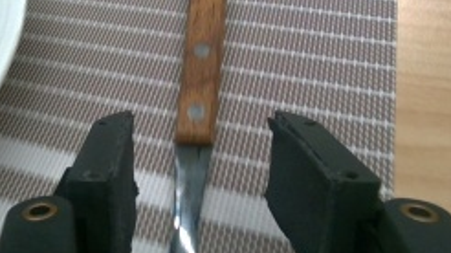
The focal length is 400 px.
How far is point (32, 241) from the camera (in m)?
0.062
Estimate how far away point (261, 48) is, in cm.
16.1
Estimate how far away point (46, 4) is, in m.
0.190
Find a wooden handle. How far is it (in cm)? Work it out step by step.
Position in the image: (204, 33)
Opposite edges: (186, 44), (222, 47)
Apparent size = √((222 - 186)² + (47 - 44)²) = 36 px
Actual size ≈ 1.4 cm
Distance = focal length × actual size / apparent size = 400 × 1.4 / 36 = 15.6 cm
